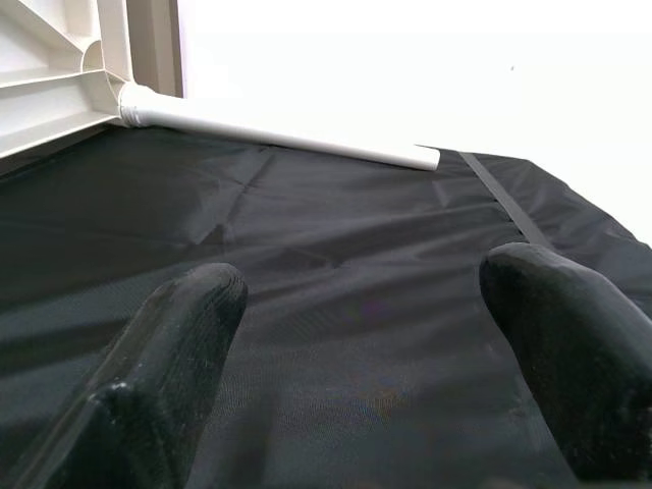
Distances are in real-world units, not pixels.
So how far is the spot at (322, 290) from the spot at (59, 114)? The direct distance between the spot at (322, 290) and the spot at (59, 114) works out to 36.2cm.
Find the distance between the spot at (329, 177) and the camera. The spot at (329, 177) is at a depth of 44.9cm.
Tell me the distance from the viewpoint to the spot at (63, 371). The z-distance from the camera to the spot at (63, 371) is 18.3cm.
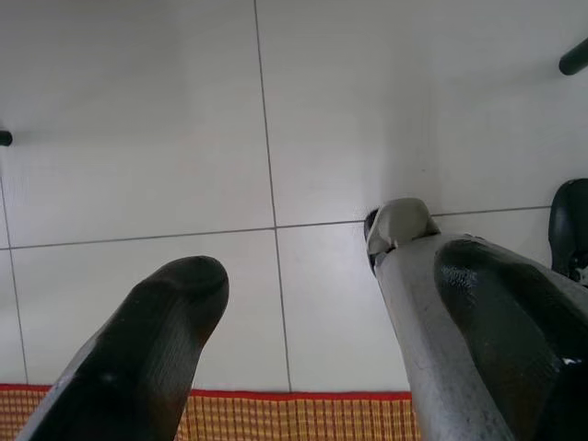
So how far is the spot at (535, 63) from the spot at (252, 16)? The direct distance between the spot at (535, 63) and the spot at (252, 16) works out to 41.1cm.
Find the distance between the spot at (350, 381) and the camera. The spot at (350, 381) is at a depth of 62.5cm.
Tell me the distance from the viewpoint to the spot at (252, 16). The z-distance from the camera to the spot at (252, 16) is 56.1cm.
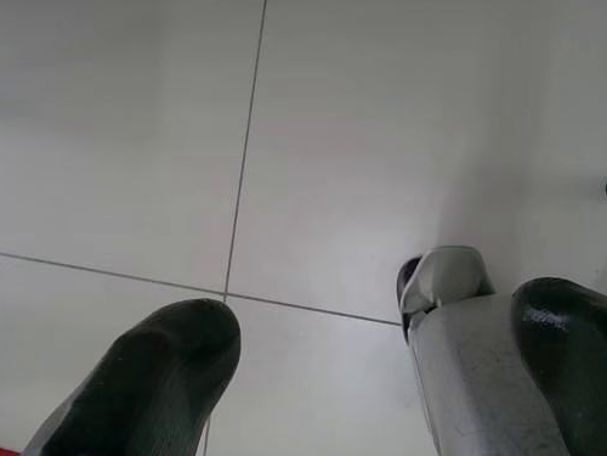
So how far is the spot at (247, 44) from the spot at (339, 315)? The direct distance between the spot at (247, 44) and the spot at (339, 315) works out to 35.0cm.
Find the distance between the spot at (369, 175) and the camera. The spot at (369, 175) is at a depth of 60.2cm.
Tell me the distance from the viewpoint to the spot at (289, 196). The z-distance from the camera to the spot at (289, 196) is 61.8cm.
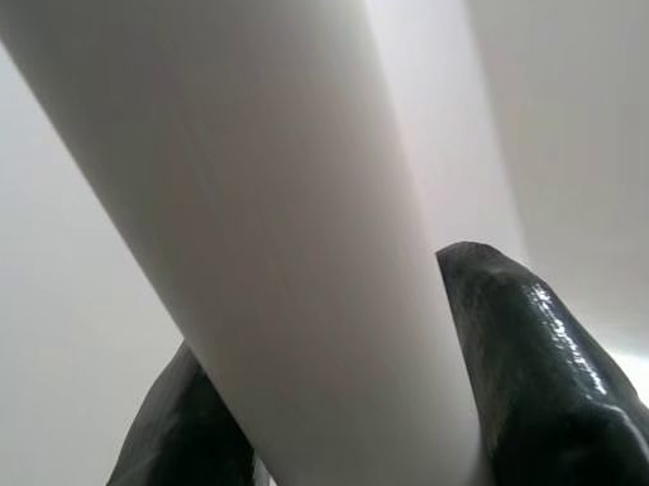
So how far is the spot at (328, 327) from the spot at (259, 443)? The direct distance between the spot at (328, 327) and the spot at (259, 443) works out to 1.9cm.
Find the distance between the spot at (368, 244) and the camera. The spot at (368, 244) is at a depth of 5.4cm.
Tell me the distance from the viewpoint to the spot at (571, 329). The z-distance from the camera to the spot at (571, 329) is 6.3cm.
